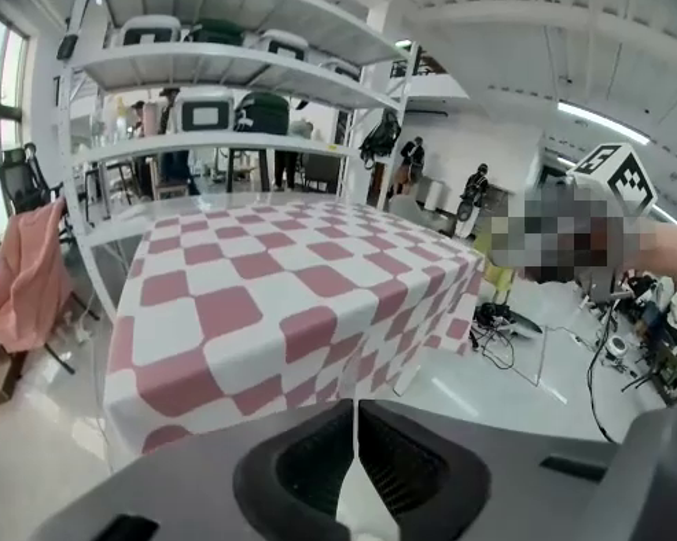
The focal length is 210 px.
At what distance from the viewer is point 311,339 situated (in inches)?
8.40

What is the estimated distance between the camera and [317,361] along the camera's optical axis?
0.776ft

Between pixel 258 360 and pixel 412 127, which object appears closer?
pixel 258 360

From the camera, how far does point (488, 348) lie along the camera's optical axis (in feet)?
3.994

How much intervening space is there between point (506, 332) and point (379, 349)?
5.241ft

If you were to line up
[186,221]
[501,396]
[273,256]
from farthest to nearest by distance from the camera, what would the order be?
[501,396] → [186,221] → [273,256]

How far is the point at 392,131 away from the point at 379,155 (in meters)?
0.204

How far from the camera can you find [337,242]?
43.9cm

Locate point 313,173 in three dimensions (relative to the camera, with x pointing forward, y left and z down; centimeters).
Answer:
(232.9, 29.1, -112.4)

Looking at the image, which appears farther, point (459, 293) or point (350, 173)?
point (350, 173)

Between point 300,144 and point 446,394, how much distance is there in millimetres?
1616

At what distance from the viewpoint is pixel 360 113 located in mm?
1695

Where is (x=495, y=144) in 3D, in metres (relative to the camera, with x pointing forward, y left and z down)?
(3.416, -3.206, -2.774)

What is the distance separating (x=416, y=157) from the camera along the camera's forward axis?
437.6 centimetres

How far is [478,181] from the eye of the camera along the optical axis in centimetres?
360.3

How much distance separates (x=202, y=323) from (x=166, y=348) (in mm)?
44

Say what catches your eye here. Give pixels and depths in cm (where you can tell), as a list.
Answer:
- white shelf rack (243, 72)
- tablecloth (284, 278): 28.6 cm

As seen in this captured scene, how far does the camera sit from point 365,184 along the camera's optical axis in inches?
82.84
